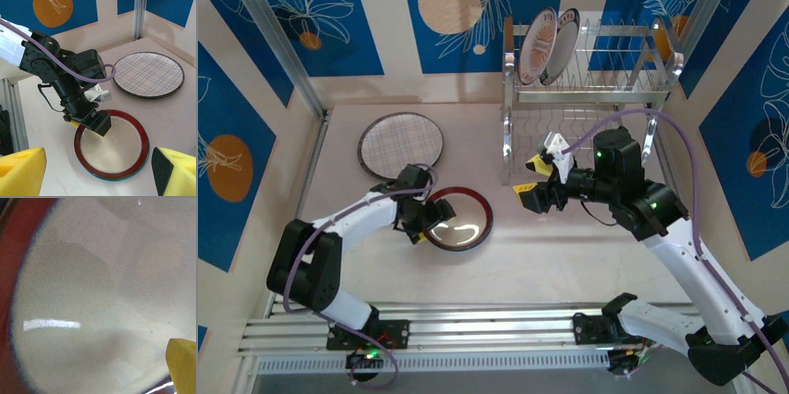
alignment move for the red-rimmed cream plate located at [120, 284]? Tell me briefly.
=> It needs 0.9 in right and 0.6 in up.
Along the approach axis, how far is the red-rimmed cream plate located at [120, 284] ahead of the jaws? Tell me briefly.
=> Roughly 1.6 in.
